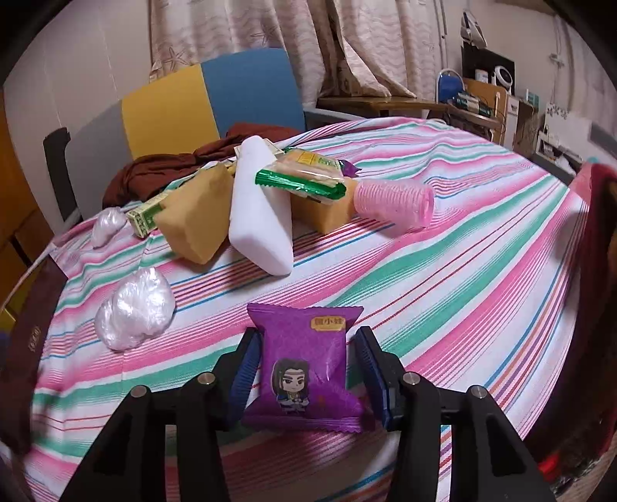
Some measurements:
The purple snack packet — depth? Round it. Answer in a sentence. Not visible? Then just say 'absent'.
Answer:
In camera coordinates, the purple snack packet has a depth of 9cm.
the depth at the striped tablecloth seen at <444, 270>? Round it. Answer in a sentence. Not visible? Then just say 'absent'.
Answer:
The camera sees the striped tablecloth seen at <444, 270> at a depth of 15cm.
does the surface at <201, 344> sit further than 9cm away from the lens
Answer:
Yes
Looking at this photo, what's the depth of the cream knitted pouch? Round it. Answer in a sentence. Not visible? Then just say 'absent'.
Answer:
absent
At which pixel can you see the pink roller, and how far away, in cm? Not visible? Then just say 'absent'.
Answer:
<393, 203>, 18cm
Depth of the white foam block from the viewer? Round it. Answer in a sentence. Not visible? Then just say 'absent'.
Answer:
The white foam block sits 13cm from the camera.
